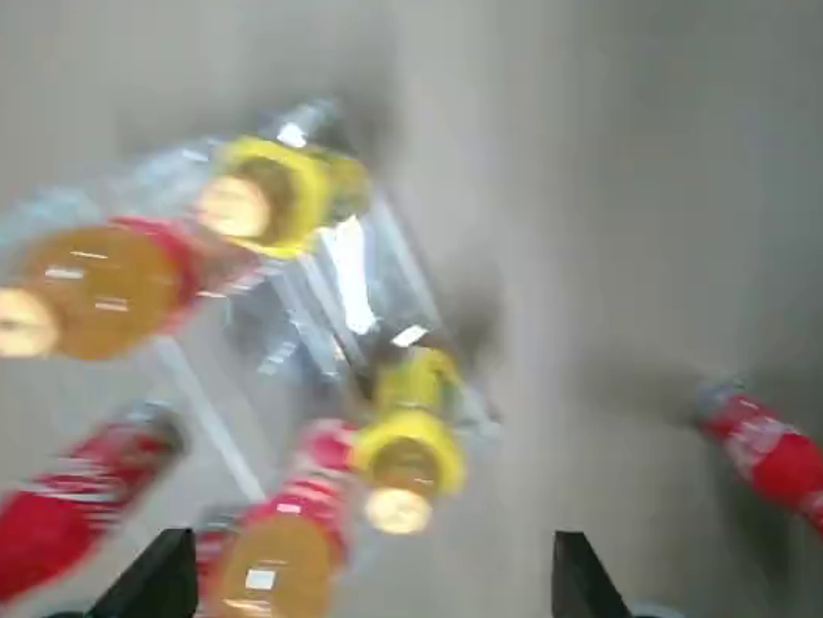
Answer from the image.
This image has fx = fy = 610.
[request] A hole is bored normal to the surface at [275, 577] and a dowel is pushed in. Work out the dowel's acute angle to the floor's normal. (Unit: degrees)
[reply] 77°
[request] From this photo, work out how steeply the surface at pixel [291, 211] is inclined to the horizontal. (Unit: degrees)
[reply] 71°
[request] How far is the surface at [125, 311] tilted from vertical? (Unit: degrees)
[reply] 16°
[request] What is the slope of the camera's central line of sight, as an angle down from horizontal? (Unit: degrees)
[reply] 74°
